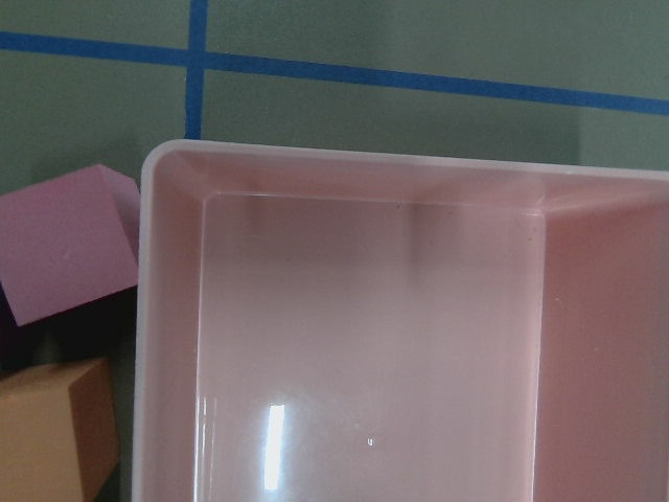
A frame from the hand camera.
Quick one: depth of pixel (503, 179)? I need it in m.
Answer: 0.229 meters.
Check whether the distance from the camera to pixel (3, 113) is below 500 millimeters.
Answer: Yep.
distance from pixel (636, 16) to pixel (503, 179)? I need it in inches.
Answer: 8.1 inches.
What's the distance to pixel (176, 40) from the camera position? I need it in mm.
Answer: 286 millimeters.
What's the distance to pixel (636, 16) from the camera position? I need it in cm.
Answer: 32.9 centimeters.
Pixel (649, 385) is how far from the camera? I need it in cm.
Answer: 24.6 centimeters.
